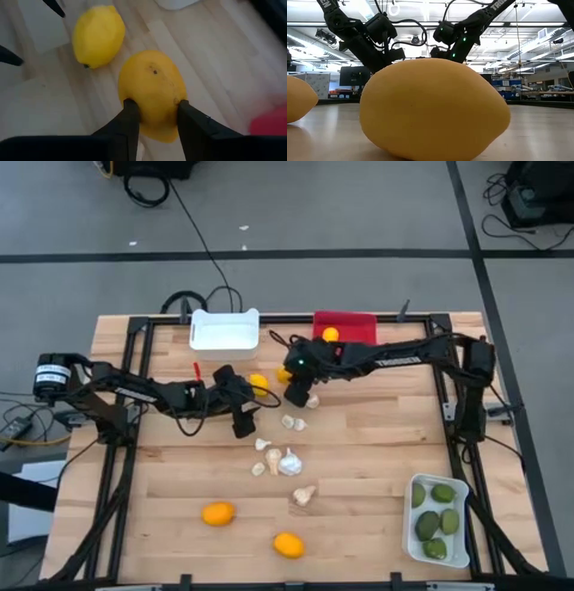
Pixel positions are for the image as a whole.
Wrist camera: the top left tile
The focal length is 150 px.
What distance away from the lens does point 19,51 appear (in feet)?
0.564

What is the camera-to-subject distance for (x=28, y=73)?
0.543 feet

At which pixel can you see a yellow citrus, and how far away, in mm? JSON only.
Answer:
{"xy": [152, 94], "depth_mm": 96}

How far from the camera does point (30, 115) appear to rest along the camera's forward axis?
154mm

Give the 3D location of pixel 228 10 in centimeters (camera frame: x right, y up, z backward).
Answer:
(11.9, 10.2, -20.6)

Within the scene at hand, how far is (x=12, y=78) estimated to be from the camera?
16.3 cm

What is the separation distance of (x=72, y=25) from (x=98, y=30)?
73 millimetres

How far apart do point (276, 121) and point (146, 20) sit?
0.181 metres

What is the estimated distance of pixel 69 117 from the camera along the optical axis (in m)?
0.155

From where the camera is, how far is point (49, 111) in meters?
0.156

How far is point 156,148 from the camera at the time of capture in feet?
0.500

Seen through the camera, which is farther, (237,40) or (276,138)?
(237,40)

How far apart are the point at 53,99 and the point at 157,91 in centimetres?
12.7

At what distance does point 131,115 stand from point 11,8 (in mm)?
227

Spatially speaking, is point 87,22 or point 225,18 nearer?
point 87,22

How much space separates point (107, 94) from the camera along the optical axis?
16.5cm

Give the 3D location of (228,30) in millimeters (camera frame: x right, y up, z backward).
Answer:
(114, 70, -197)

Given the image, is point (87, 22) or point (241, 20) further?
point (241, 20)
